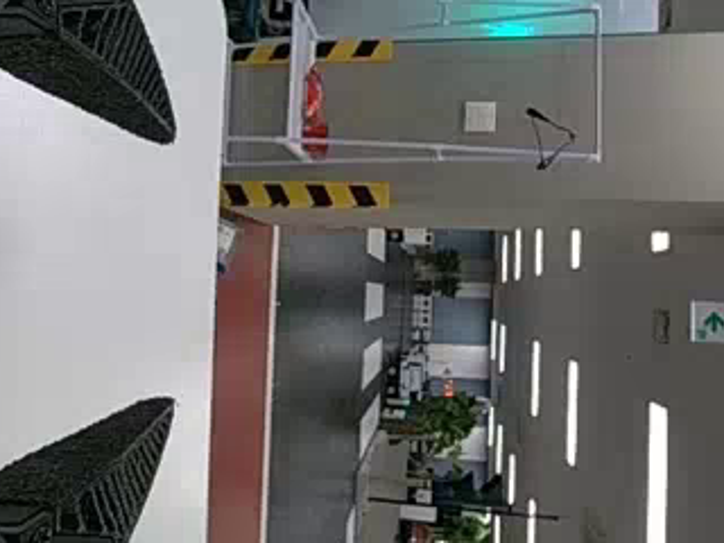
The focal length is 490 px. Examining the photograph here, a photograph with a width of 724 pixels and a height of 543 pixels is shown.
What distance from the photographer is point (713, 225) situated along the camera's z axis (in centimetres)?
224.1

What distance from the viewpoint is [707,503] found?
2907 mm

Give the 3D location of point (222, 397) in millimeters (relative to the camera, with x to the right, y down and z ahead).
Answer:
(-687, 623, 2438)

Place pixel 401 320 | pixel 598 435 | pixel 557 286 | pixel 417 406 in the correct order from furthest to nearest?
pixel 401 320 → pixel 417 406 → pixel 557 286 → pixel 598 435

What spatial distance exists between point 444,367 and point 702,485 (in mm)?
10838

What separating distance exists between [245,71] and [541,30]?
4.146 feet

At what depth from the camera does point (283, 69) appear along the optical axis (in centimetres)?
211.5

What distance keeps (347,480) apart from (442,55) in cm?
491.3

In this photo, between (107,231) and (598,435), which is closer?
(107,231)

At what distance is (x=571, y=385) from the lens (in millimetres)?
5906

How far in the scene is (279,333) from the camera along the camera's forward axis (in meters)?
3.219

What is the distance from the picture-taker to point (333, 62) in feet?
6.901

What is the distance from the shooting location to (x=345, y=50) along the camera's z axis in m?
2.094

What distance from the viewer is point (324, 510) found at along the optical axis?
4.518m

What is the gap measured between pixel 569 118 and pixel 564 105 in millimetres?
59

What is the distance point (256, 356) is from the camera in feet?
9.322

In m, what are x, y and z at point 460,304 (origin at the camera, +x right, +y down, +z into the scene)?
(2.771, 0.924, 13.748)

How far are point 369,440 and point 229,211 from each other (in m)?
5.669

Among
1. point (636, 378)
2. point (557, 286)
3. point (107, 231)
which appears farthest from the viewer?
point (557, 286)

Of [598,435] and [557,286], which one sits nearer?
[598,435]

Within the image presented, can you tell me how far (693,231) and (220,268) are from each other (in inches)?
91.47

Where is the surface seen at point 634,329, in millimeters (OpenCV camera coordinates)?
(2344, 497, 4147)

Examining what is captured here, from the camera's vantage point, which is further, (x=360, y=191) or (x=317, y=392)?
(x=317, y=392)
